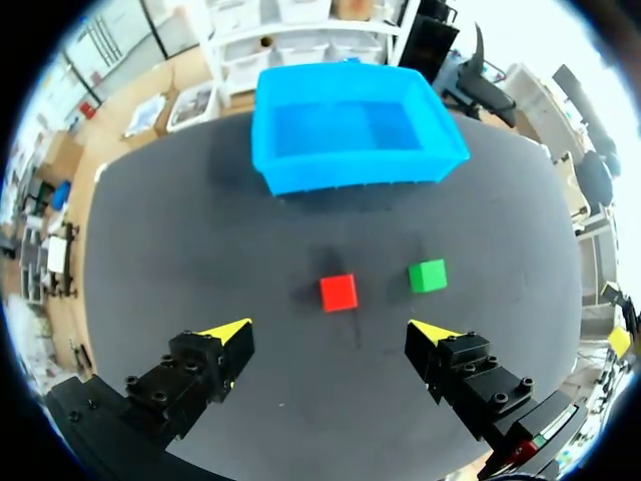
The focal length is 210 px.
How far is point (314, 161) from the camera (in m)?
0.172
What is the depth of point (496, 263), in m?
0.239
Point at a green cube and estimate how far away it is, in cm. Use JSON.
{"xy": [428, 276], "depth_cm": 19.8}
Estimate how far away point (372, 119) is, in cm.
26.5
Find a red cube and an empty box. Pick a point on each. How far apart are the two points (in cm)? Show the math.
Red cube: pixel (340, 292), depth ~ 18.9 cm
Empty box: pixel (352, 170), depth ~ 20.5 cm
Gap in the image plane ~ 11.9 cm
Depth gap = 20.5 - 18.9 = 1.6 cm
Total distance = sqrt(gap in the image plane**2 + depth gap**2) = sqrt(11.9**2 + 1.6**2) = 12.0 cm
